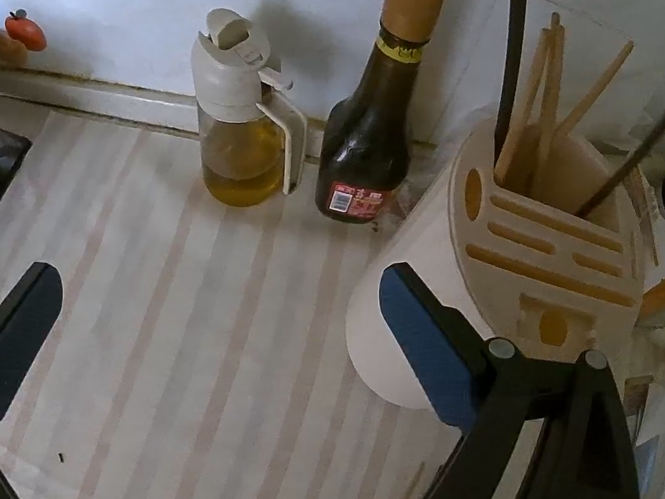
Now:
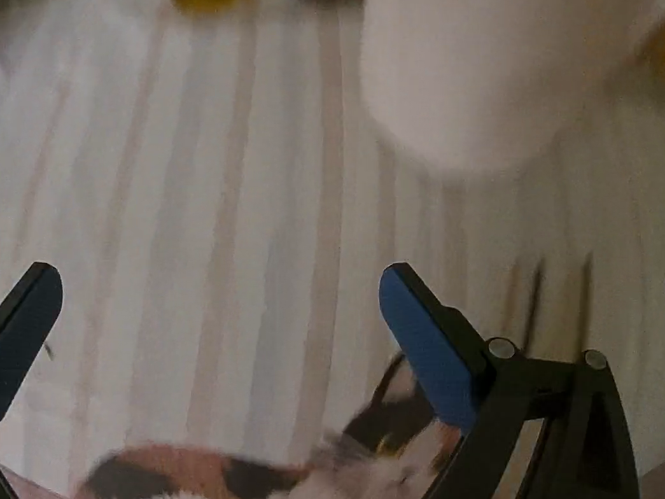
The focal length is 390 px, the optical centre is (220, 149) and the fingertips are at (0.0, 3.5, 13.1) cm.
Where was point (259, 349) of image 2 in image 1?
[224, 492]
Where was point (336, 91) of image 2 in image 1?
[326, 314]
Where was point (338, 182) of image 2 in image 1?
[308, 388]
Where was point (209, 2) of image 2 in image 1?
[238, 202]
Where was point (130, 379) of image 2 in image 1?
[124, 494]
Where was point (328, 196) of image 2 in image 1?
[298, 398]
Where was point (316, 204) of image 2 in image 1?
[288, 402]
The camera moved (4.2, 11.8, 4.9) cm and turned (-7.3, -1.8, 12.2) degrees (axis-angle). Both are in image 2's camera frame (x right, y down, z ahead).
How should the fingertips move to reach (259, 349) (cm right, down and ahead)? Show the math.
Match in image 1: (224, 492)
Lens distortion: too large to triangulate
Estimated depth ≈ 20.2 cm
Right of the camera ≈ 2.3 cm
Down from the camera ≈ 11.4 cm
Offset = (right, down, depth) − fingertips = (2.3, 11.4, 20.2) − (0.0, 3.5, 13.1) = (2.3, 7.9, 7.1) cm
Is that point where the fingertips would close? no
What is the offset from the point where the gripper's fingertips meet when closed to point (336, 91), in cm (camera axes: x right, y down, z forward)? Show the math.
Match in image 1: (326, 314)
Lens distortion: too large to triangulate
Estimated depth ≈ 26.3 cm
Right of the camera ≈ 8.1 cm
Down from the camera ≈ -4.1 cm
Offset = (right, down, depth) − fingertips = (8.1, -4.1, 26.3) − (0.0, 3.5, 13.1) = (8.1, -7.6, 13.2) cm
Is that point where the fingertips would close? no
